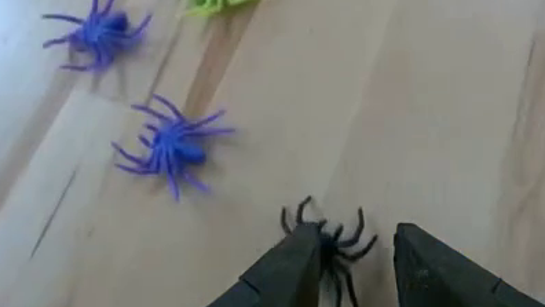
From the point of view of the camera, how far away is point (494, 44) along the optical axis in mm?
140

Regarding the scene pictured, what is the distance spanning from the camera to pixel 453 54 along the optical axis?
0.14 meters

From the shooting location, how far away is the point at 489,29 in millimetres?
142

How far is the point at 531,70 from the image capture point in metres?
0.14

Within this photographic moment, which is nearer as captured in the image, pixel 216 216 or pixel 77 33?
pixel 216 216

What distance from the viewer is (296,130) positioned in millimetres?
137

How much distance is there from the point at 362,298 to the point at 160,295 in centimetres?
5.5

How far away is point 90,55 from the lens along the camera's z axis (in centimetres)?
15.4

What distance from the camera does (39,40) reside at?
0.518 ft

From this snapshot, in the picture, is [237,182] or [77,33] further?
[77,33]

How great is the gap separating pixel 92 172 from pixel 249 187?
4.7 cm

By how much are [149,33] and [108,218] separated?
0.06 meters

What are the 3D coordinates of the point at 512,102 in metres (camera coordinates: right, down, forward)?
(0.075, -0.016, 0.132)

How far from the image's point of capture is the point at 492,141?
0.421 ft

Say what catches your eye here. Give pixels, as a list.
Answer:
- black spider (329,245)

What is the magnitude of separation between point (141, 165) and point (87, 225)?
0.02m

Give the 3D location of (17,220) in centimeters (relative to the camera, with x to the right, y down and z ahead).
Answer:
(-7.3, 2.0, 13.6)

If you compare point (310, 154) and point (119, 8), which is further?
point (119, 8)
